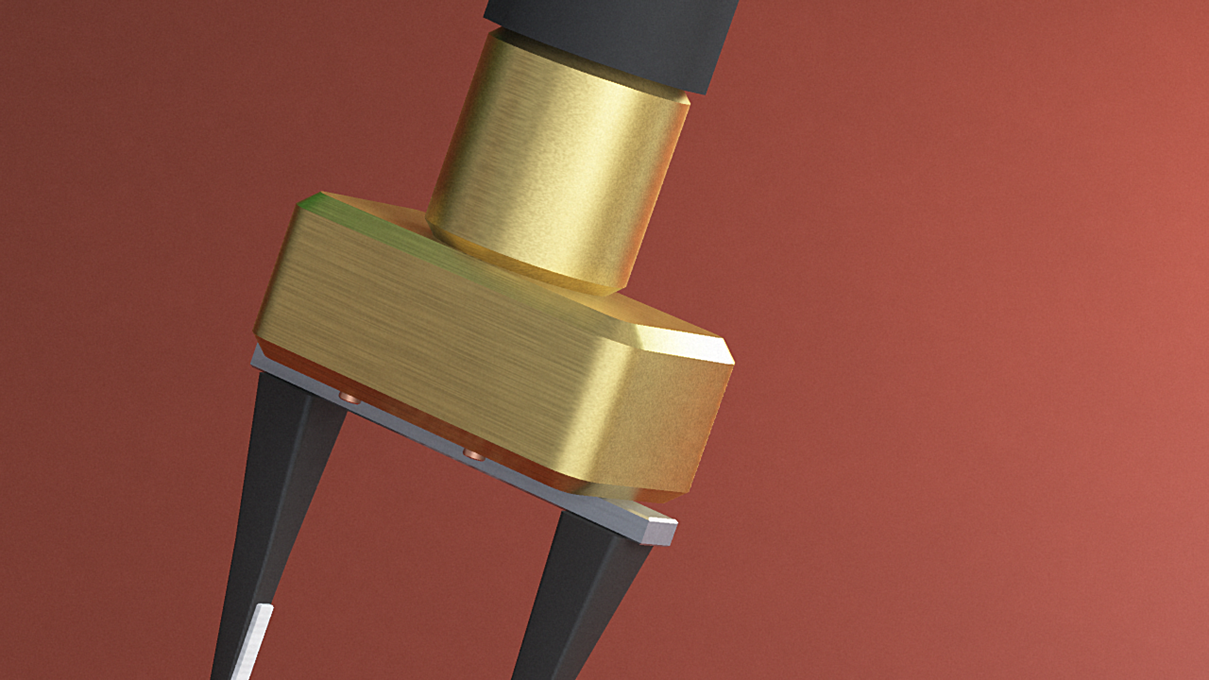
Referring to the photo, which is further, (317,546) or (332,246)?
(317,546)

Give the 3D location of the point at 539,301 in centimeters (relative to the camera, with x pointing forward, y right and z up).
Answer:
(89.5, -1.3, 0.8)

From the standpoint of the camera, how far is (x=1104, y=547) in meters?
1.577

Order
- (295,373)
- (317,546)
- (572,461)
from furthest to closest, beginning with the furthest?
(317,546) > (295,373) > (572,461)

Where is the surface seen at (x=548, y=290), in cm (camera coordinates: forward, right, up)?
(89.7, -1.2, 1.0)

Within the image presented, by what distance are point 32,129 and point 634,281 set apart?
0.780 ft

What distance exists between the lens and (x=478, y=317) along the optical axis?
0.901 m

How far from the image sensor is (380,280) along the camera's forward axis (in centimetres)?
91.5

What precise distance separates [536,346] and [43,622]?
0.598 meters

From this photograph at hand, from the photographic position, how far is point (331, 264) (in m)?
0.921

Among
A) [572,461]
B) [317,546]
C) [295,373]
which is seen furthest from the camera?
[317,546]

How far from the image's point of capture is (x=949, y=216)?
67.95 inches

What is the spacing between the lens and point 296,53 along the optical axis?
5.723ft

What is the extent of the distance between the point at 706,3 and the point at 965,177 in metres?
0.855

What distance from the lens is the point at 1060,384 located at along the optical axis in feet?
5.414

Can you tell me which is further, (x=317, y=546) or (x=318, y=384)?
(x=317, y=546)

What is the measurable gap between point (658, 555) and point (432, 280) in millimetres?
635

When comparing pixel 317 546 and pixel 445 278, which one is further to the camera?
pixel 317 546

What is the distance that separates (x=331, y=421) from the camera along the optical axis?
0.951 metres

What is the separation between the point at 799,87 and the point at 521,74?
2.901 ft

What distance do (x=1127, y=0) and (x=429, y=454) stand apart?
1.523 feet

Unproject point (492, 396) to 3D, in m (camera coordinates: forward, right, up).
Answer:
(0.897, -0.023, -0.012)

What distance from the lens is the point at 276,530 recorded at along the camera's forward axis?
949 mm
